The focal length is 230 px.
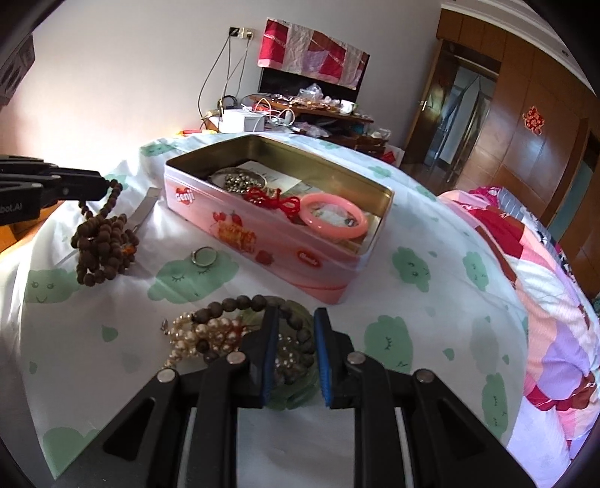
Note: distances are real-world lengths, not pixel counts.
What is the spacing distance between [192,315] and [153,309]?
0.129 ft

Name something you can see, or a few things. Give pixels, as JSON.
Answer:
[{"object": "silver ring", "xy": [204, 256]}, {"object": "pearl strand", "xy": [202, 332]}]

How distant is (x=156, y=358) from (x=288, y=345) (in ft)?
0.255

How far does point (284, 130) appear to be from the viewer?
113.9 cm

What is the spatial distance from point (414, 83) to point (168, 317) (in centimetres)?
315.7

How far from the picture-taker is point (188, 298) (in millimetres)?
142

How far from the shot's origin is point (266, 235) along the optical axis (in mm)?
158

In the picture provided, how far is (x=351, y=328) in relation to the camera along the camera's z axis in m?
0.151

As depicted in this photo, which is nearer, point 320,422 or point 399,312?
point 320,422

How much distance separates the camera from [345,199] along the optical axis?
275mm

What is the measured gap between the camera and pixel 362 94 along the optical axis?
1678 mm

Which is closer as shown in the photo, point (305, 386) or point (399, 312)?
point (305, 386)

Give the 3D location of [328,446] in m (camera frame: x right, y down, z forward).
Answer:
(0.018, 0.099, 0.088)

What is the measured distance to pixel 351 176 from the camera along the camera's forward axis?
25.2 centimetres

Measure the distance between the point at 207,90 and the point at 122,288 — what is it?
1.493m

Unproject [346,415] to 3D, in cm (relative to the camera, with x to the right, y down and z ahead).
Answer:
(3.0, 9.0, 10.4)

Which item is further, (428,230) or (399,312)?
(428,230)

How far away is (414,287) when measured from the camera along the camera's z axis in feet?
0.627
